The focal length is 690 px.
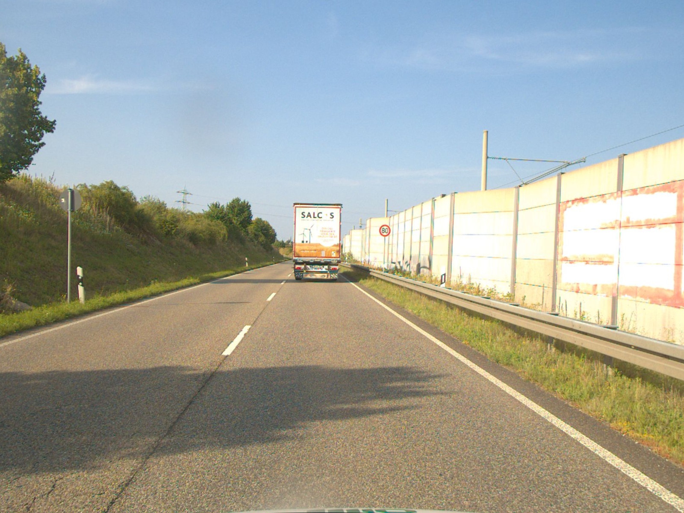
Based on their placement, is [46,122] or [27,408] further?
[46,122]

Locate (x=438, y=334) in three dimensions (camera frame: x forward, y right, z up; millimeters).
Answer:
(13469, 1875, -1435)

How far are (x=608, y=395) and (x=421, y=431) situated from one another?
2.40 m

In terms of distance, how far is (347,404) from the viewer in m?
7.05

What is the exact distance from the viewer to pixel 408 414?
6668mm

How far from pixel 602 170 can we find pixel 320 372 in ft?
52.6

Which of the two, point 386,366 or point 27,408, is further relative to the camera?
point 386,366

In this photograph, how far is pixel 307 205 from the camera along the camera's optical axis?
36.0m

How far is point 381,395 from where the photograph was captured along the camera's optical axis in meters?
7.51

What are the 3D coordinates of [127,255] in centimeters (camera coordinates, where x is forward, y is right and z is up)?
(3708, -1161, 7)

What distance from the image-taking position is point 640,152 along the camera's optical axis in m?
19.6

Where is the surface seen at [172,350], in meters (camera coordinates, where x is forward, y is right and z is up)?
(10.83, -2.67, -1.41)

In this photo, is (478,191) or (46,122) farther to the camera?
(478,191)

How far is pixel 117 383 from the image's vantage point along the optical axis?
8.01m

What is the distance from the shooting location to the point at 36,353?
33.3 ft

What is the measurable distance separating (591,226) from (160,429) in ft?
64.0

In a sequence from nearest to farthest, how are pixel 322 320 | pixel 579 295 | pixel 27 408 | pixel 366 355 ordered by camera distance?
1. pixel 27 408
2. pixel 366 355
3. pixel 322 320
4. pixel 579 295

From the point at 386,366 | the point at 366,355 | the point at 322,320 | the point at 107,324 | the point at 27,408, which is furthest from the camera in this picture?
the point at 322,320

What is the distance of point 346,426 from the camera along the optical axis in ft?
20.8

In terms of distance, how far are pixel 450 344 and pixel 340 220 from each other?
24.3m

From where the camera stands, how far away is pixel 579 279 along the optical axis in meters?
23.6

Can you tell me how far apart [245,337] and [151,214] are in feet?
153

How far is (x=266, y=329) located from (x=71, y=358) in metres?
4.94
